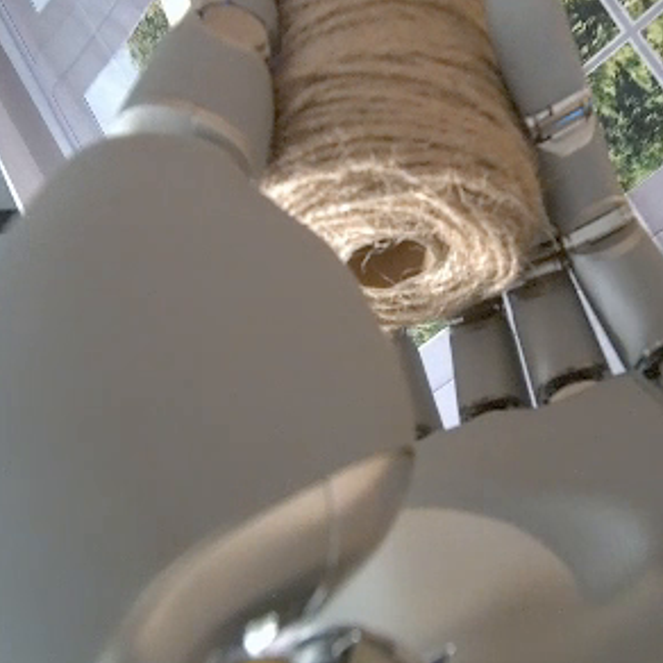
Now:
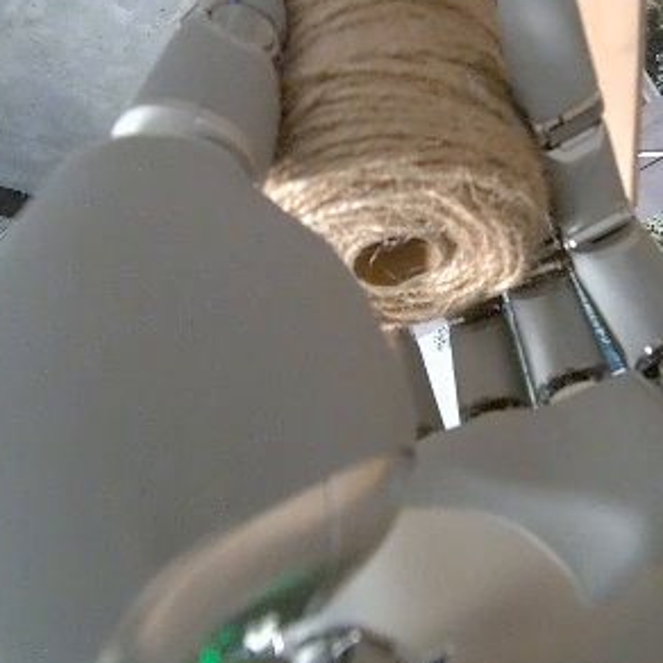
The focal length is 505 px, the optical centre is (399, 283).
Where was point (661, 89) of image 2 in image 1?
out of view
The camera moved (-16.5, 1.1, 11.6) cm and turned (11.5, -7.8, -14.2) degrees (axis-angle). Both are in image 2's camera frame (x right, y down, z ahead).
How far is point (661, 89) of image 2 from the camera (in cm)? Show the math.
In image 1: out of view, so can't triangulate
Depth: about 51.1 cm
